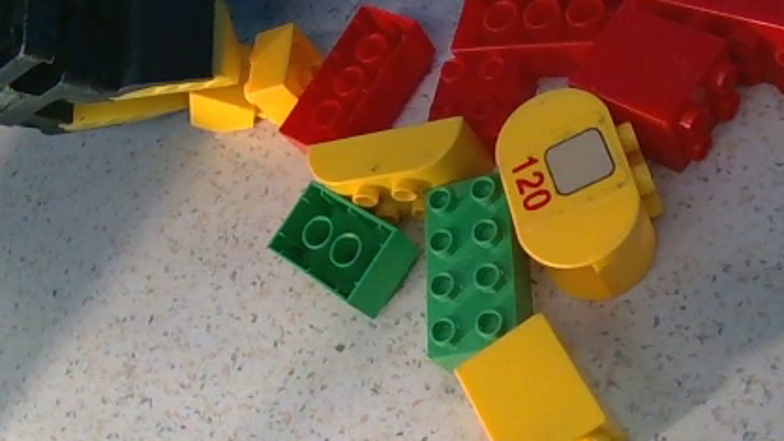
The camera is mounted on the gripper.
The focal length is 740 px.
**Using depth, how far is the plain yellow brick at 537,400 from the long green brick at 475,263? Give it in cm.**
Best guess: 5.8 centimeters.

**Do you know how wide the small green brick at 344,246 is? Give it in cm.**
That'd be about 3.1 centimeters.

**As seen in the photo, which lies farther from the camera: the plain yellow brick at 537,400 or the small green brick at 344,246?**
It's the small green brick.

**wondering how long the small green brick at 344,246 is
Give it in cm.**
Around 5.2 centimeters, longest side.

